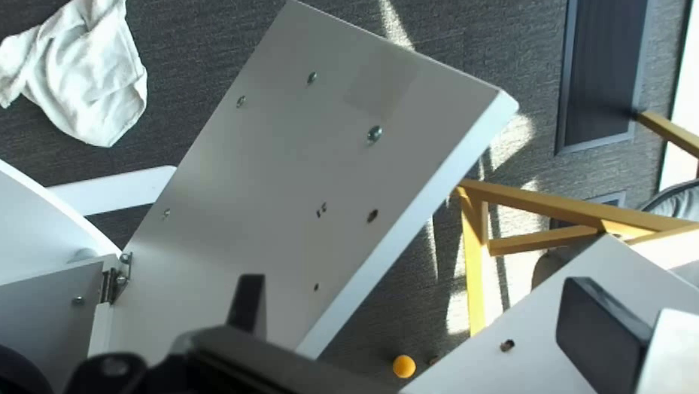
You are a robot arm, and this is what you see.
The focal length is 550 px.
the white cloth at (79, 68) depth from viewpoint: 1.108 metres
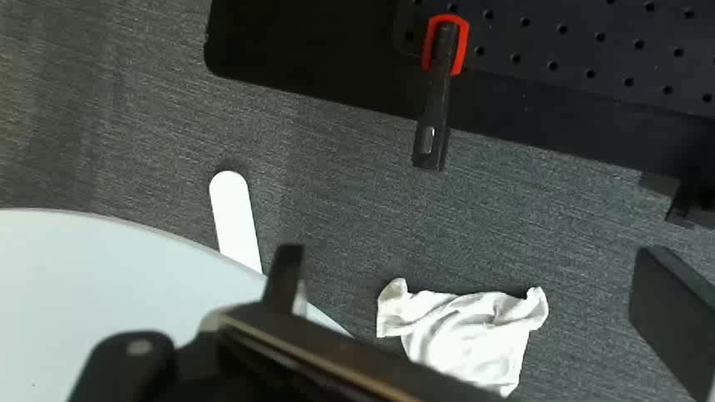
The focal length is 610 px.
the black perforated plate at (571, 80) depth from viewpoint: 0.430 metres
